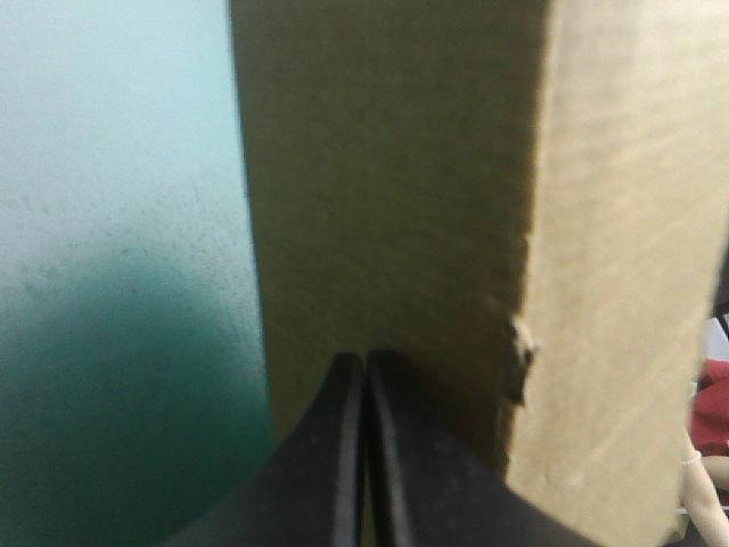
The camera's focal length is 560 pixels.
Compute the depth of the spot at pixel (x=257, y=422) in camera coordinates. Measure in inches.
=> It's roughly 16.1 in from the lens.
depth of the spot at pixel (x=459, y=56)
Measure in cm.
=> Around 8.8 cm.
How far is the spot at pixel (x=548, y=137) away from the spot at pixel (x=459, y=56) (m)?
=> 0.019 m
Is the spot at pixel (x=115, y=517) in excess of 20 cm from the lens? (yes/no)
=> Yes
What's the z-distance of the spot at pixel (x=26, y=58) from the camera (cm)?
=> 38.1 cm, roughly.
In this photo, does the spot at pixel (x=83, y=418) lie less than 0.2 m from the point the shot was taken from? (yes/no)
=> No
